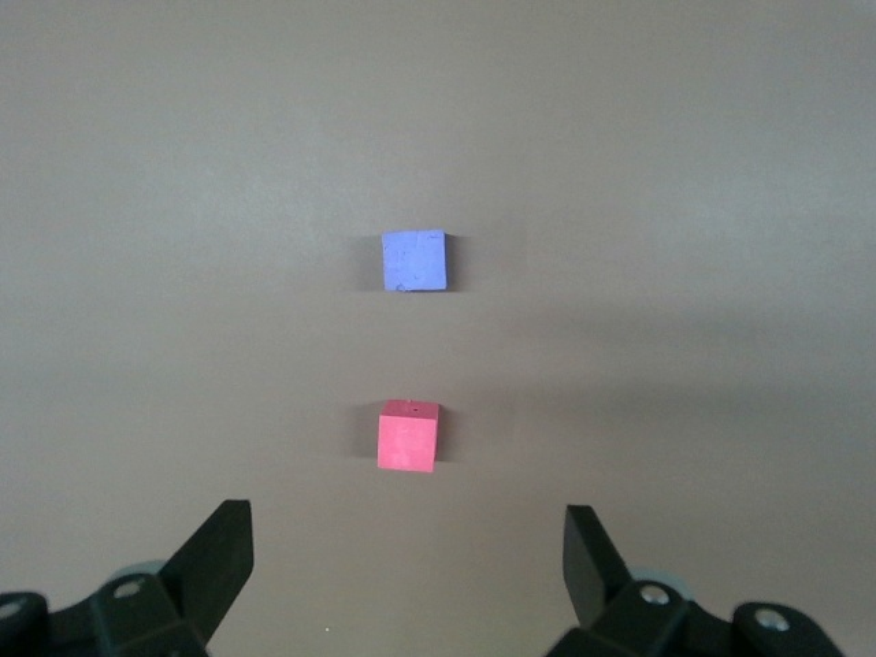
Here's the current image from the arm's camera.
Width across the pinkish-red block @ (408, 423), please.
It's about 5.9 centimeters across.
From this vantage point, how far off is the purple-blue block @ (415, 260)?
Approximately 52.9 centimeters.
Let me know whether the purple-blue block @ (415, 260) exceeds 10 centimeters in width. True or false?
false
